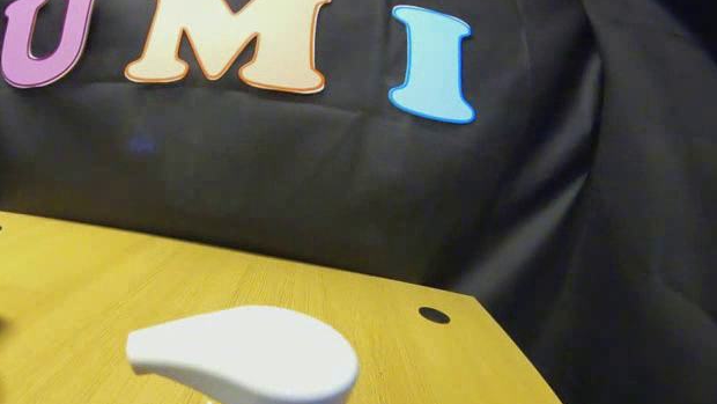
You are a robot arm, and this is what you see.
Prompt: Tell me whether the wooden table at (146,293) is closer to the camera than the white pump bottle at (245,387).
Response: No

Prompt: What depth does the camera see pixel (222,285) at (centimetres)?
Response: Looks like 51.8cm.

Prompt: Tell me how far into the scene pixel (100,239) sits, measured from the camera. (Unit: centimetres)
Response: That's 57.5cm.

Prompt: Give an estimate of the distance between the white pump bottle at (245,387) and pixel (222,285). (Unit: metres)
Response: It's about 0.498m.

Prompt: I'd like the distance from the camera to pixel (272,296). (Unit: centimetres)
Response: I'd estimate 52.4cm.

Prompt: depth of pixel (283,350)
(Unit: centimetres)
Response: Pixel (283,350) sits about 7.7cm away.

